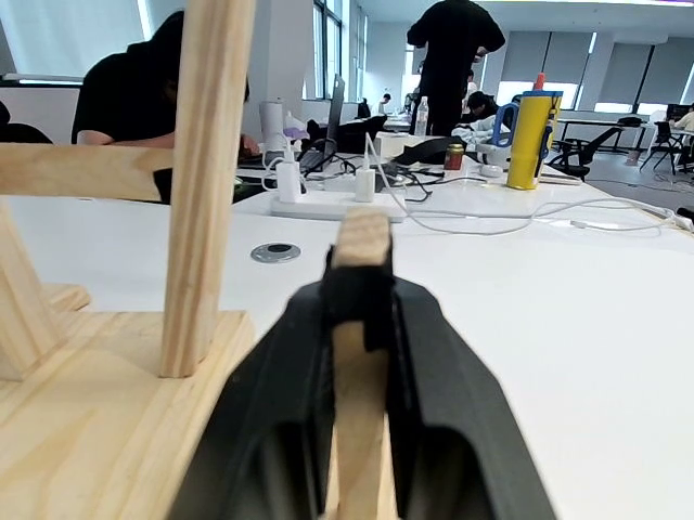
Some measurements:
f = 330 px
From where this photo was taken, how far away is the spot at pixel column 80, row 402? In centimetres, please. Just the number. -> 15.7
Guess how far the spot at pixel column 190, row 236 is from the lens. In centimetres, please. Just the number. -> 15.2
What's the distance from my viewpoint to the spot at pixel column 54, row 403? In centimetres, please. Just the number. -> 15.5
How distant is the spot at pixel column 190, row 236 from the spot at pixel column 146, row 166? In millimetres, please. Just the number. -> 46
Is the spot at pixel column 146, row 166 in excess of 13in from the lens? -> nope
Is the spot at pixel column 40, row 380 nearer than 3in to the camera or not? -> nope
